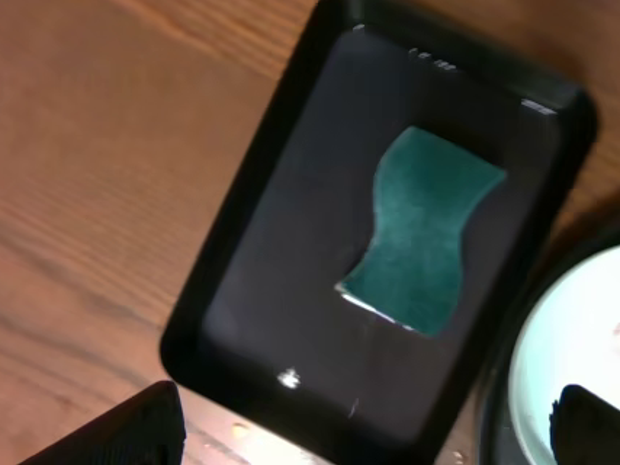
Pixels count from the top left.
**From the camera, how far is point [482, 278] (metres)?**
0.307 metres

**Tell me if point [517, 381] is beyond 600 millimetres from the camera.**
No

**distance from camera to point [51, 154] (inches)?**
14.4 inches

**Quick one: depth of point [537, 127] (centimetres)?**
30.0 centimetres

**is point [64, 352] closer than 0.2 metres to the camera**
No

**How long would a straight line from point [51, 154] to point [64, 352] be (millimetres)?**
144 millimetres

